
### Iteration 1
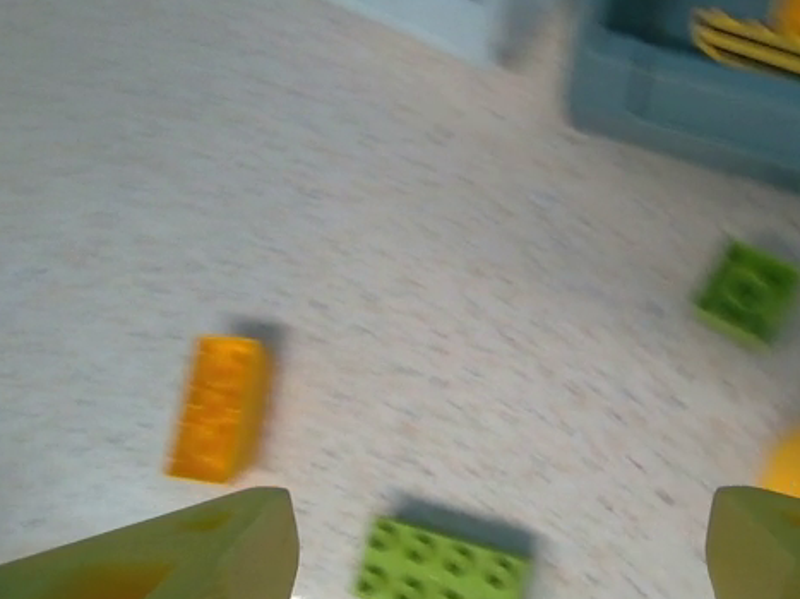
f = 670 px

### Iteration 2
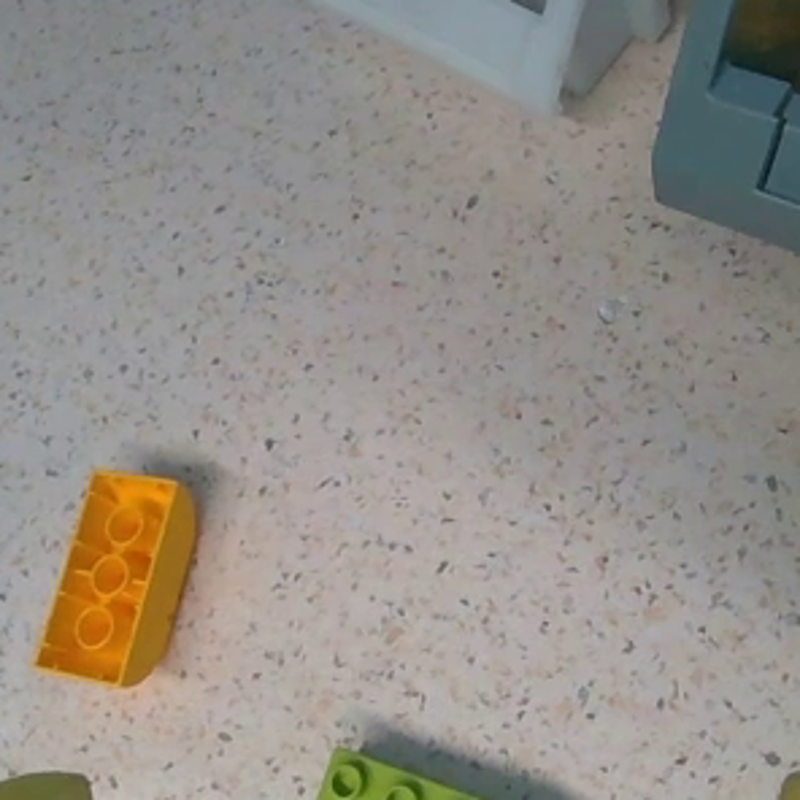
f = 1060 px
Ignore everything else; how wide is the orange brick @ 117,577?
About 1.5in, judging by the image.
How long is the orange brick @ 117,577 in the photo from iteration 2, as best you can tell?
Approximately 2.5in.
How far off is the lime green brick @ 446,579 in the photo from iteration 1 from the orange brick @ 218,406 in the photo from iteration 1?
The distance is about 5.0in.
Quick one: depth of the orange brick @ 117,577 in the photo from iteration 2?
It's roughly 12.9in from the lens.
